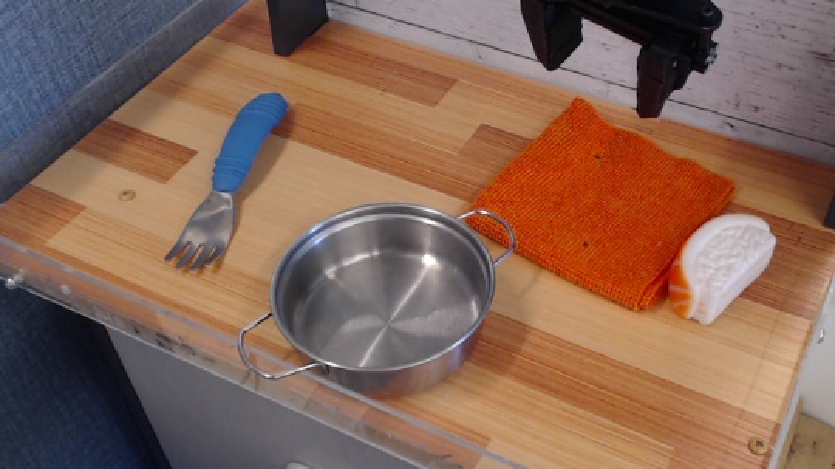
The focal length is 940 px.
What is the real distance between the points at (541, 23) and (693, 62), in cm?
7.4
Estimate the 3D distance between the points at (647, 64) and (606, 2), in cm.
3.1
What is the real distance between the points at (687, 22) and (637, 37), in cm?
3.3
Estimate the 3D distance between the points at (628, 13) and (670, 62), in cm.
3.2
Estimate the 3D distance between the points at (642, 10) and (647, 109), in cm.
5.6
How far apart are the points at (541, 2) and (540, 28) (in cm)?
1.8
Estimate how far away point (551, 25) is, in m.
0.428
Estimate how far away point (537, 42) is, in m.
0.440
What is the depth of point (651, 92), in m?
0.409
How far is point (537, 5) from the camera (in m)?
0.416
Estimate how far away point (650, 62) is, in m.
0.393
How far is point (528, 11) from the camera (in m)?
0.424
